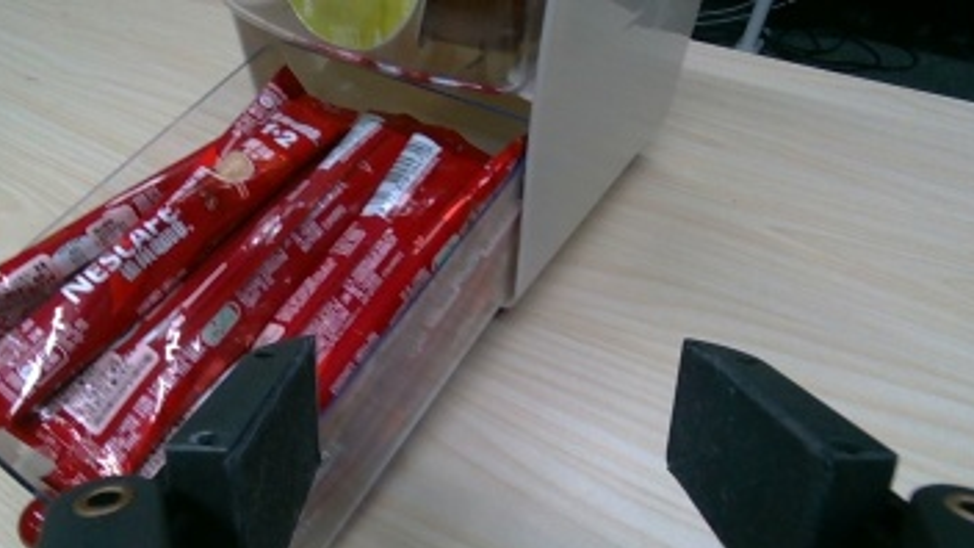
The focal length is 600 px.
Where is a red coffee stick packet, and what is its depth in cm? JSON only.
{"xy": [23, 366], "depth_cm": 16.0}
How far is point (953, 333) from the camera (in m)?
0.240
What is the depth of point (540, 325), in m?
0.248
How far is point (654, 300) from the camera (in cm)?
25.5
